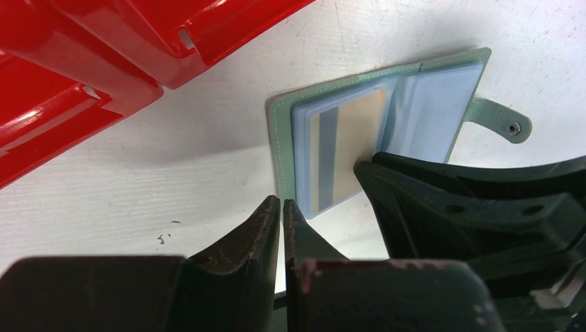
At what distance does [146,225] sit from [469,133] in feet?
0.90

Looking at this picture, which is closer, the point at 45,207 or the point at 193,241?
the point at 45,207

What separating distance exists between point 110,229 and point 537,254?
0.20 metres

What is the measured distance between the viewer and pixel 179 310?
36 millimetres

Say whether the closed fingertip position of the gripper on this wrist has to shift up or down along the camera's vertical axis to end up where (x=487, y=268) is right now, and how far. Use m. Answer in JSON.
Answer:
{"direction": "down", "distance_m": 0.025}

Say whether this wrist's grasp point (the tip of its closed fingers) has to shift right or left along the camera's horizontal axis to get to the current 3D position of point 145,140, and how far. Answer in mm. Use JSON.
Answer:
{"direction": "left", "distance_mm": 65}

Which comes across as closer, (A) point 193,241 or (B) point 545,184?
(B) point 545,184

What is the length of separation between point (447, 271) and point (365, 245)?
0.981ft

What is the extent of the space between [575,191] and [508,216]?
3.8 centimetres

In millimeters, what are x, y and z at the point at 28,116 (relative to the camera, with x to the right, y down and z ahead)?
(-71, -14, 79)

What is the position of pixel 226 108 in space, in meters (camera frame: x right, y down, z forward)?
(-0.033, -0.031, 0.152)

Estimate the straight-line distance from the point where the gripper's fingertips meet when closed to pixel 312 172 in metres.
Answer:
0.06

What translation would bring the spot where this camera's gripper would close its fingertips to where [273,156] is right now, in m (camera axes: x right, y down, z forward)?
(-0.006, -0.025, 0.036)

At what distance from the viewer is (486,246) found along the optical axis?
130 mm

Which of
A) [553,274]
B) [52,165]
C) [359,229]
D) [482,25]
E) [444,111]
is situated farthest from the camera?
[359,229]

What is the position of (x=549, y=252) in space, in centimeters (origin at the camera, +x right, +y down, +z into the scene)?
(9.2, 2.9, 10.5)

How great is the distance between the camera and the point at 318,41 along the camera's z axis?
15.2 cm

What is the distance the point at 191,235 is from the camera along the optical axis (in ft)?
0.65

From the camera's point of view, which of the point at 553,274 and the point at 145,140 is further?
the point at 145,140

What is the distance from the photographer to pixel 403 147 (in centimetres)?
22.7

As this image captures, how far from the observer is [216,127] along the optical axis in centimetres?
15.6

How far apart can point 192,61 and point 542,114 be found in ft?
1.22

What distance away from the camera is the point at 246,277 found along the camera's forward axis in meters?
0.06

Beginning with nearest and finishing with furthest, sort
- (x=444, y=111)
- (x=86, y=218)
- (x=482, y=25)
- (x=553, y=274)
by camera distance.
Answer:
1. (x=553, y=274)
2. (x=86, y=218)
3. (x=482, y=25)
4. (x=444, y=111)

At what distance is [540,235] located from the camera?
0.351 feet

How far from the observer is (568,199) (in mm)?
110

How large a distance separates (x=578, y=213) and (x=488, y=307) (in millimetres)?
115
